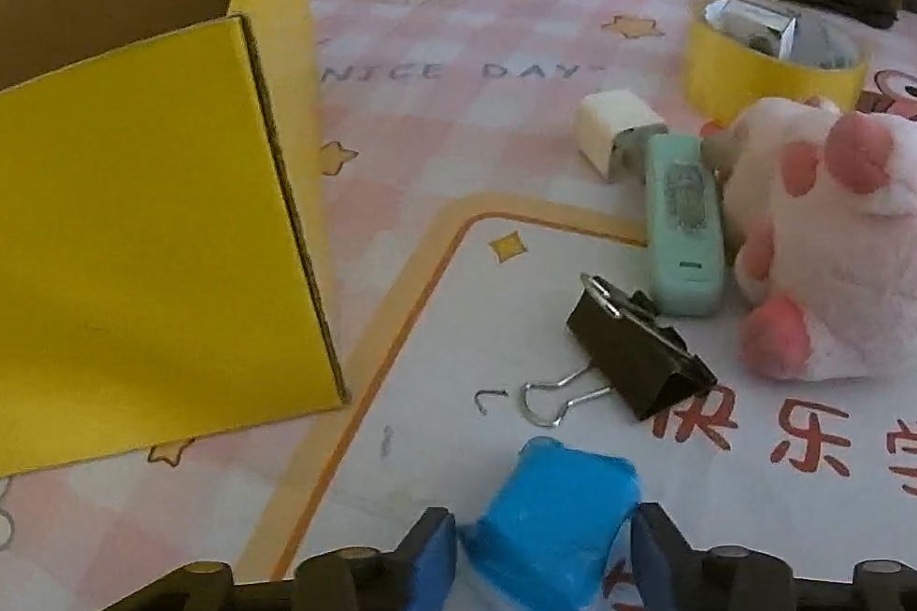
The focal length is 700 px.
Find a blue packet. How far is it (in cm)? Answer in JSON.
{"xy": [543, 542], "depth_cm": 13.8}
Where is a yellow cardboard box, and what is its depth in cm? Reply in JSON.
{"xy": [65, 247], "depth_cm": 12.5}
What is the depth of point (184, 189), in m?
0.128
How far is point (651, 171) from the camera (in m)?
0.238
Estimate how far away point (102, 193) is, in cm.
12.0
